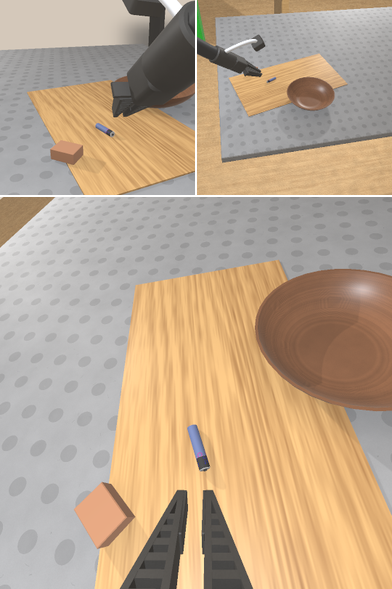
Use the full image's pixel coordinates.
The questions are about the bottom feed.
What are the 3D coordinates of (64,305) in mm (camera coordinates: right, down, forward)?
(-221, -149, 375)

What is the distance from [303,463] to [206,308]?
23.6cm

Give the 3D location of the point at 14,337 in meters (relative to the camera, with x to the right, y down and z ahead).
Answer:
(-0.287, -0.087, 0.353)

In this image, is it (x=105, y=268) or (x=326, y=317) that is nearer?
(x=326, y=317)

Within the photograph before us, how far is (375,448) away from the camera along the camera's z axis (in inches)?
7.32

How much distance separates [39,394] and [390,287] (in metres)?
0.44

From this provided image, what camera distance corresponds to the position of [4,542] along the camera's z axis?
20.4 cm

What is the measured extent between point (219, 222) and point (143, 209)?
214 mm

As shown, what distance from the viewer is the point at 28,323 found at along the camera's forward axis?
36.5 centimetres

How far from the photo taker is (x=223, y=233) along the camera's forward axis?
406mm

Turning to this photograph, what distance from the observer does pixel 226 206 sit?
1.500 feet

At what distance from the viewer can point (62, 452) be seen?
0.24 metres

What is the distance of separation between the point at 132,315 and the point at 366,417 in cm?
32.2

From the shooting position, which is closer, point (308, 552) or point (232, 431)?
point (308, 552)

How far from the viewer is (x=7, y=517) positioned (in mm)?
215
